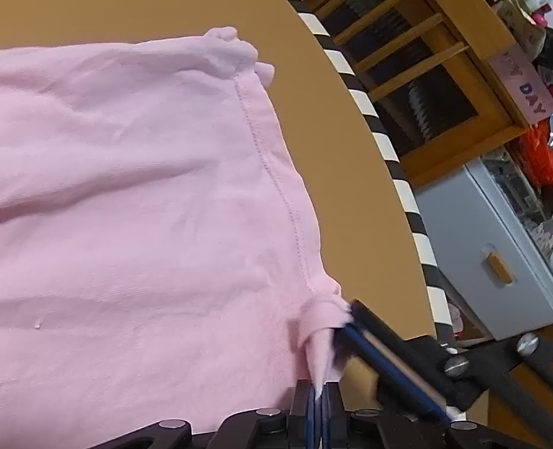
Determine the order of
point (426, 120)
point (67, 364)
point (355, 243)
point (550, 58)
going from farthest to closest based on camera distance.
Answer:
1. point (426, 120)
2. point (550, 58)
3. point (355, 243)
4. point (67, 364)

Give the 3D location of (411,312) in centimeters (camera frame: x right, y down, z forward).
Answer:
(8.2, 5.3, 25.8)

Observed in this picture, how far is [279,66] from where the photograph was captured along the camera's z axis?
284 millimetres

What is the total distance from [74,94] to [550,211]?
98.6 cm

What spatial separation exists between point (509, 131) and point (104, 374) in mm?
758

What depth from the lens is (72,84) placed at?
0.154 metres

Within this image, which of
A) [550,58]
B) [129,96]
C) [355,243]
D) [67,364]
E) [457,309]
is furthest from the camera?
[457,309]

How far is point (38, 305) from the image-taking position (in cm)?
11.5

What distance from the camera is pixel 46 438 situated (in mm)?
100

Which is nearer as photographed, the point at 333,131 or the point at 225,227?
the point at 225,227

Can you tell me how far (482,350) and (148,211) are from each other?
5.20 inches

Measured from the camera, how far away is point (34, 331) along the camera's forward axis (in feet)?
0.367

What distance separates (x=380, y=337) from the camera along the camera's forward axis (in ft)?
0.544

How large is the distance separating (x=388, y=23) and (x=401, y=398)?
0.630m

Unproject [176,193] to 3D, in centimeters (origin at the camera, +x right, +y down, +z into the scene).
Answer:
(-3.8, -1.2, 16.7)

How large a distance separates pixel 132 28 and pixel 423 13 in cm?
53.8

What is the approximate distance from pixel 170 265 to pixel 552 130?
1065 millimetres

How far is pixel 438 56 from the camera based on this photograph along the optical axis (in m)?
0.600

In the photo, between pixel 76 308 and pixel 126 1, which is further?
pixel 126 1

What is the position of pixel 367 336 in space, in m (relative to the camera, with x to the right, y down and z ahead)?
(0.036, 0.044, 0.168)

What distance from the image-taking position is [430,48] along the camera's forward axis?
2.030 feet

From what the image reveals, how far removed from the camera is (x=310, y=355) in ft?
0.526

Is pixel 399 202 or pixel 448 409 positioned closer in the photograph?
pixel 448 409
